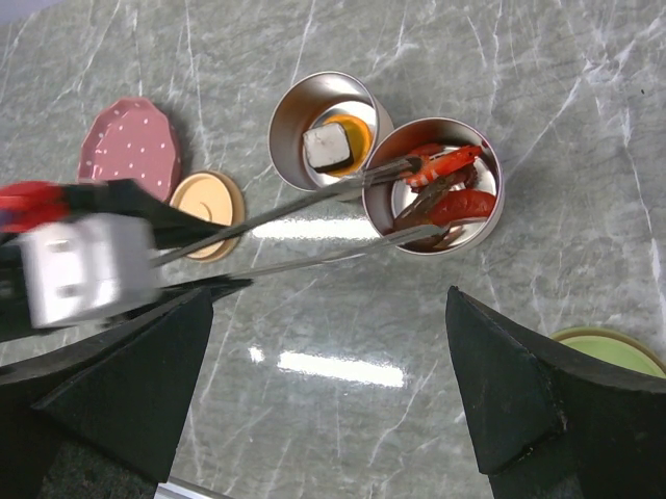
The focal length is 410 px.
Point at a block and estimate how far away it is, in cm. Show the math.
Location: (326, 148)
Endpoints: (304, 155), (348, 141)
Size in pixels = √((348 − 304)² + (155 − 141)²) = 46 px
Real size ≈ 4.4 cm
Distance = focal length × real size ÷ size in pixels = 410 × 4.4 ÷ 46 = 39.2 cm
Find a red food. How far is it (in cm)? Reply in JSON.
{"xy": [458, 207], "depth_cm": 35.6}
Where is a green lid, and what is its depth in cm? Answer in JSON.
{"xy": [615, 347], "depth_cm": 32.0}
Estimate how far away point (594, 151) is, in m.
0.344
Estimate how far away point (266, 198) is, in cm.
48.1
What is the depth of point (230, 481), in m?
0.486
